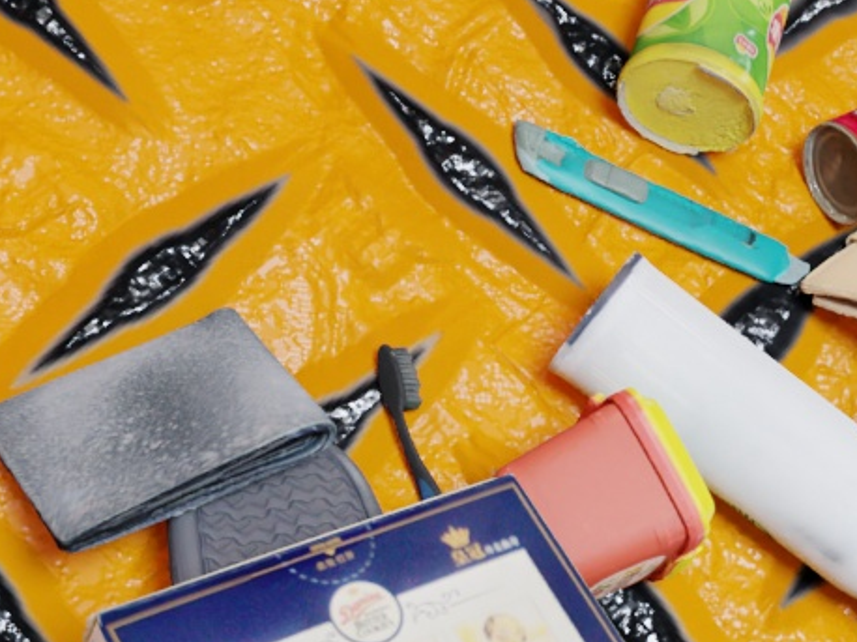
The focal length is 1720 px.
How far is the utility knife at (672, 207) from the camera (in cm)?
83.3
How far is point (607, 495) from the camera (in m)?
0.693
